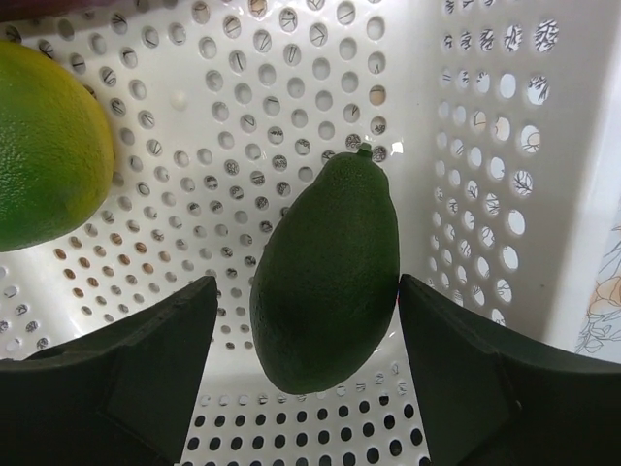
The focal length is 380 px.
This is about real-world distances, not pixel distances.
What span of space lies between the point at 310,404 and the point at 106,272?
12.9cm

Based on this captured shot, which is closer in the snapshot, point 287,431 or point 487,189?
point 487,189

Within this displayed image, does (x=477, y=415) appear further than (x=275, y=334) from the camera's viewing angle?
No

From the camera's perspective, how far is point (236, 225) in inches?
7.08

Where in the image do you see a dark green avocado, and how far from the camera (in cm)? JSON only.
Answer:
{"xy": [327, 274], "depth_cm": 12.7}

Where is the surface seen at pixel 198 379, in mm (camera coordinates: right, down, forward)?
(-37, 47, 126)

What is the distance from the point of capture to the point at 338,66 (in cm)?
14.6

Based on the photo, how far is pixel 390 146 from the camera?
160mm

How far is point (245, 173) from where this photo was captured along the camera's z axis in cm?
16.8

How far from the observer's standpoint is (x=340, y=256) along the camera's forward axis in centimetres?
12.7

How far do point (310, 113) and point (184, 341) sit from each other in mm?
99

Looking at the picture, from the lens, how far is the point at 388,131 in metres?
0.157

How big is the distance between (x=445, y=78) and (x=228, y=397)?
0.194 m

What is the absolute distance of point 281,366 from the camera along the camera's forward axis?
0.141 metres

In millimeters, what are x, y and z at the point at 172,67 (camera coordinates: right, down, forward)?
(-55, -67, 149)

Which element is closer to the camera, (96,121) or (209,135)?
(96,121)

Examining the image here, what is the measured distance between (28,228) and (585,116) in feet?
0.528

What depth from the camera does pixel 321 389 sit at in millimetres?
149
